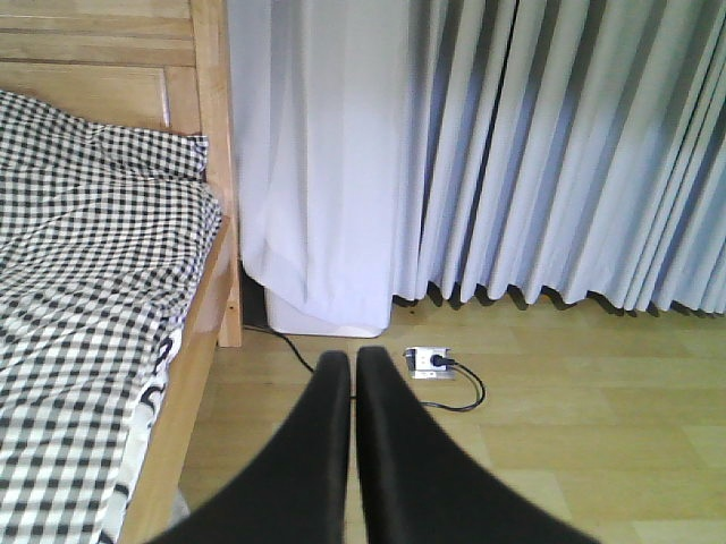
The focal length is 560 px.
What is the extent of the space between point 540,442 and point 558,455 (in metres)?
0.04

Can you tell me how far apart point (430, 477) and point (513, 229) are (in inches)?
63.27

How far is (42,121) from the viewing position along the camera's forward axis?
3.674ft

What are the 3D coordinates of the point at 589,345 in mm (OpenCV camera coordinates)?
(676, 272, 1631)

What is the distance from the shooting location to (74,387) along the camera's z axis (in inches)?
23.83

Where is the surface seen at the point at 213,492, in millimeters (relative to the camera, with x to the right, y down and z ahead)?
(-275, 483, 1138)

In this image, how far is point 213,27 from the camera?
112.1 cm

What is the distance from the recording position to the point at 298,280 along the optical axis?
142.9 centimetres

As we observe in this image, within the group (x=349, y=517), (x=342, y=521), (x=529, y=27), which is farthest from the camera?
(x=529, y=27)

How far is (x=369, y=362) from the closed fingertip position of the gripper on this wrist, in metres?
0.01

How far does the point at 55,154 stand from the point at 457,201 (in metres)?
0.99

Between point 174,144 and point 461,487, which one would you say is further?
point 174,144

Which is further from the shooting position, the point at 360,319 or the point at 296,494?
the point at 360,319

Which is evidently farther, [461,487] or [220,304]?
[220,304]

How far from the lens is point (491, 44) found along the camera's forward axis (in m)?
1.36

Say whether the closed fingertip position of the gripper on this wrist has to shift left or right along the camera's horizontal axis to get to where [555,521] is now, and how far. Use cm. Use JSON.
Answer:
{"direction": "right", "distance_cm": 2.2}

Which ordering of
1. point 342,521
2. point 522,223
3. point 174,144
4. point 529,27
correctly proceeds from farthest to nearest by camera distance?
point 522,223 → point 529,27 → point 174,144 → point 342,521

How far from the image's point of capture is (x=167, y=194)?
3.522ft

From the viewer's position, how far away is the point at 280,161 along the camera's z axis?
1356mm

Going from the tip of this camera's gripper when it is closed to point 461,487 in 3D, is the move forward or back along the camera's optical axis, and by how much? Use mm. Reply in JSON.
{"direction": "back", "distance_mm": 50}

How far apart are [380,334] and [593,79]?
0.86m

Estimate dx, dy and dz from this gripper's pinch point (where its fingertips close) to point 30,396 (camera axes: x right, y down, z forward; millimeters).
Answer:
(-327, 119, 462)

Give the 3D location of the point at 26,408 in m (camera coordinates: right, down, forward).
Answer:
(-0.322, 0.157, 0.568)

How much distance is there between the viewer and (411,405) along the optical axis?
0.310 feet

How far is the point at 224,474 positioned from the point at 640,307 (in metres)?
1.30

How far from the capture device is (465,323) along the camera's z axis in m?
1.69

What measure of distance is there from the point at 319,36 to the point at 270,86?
0.17 metres
